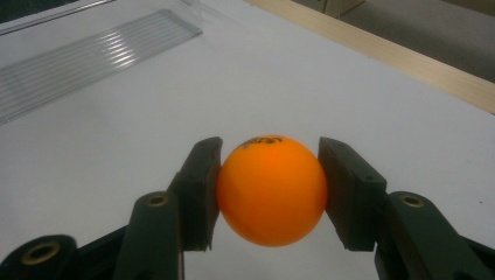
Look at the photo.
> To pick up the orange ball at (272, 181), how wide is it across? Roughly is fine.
0.03 metres
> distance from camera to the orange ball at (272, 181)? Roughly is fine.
0.07 metres
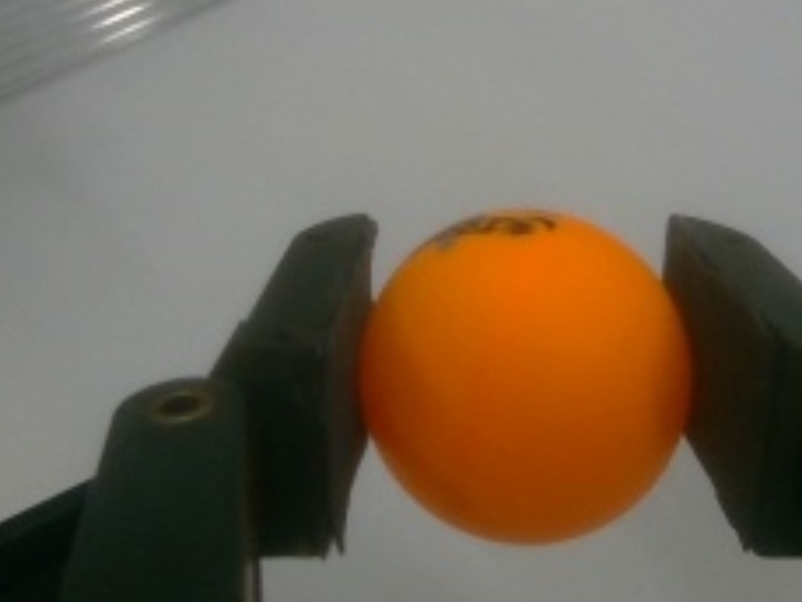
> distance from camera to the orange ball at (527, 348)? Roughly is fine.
0.07 metres
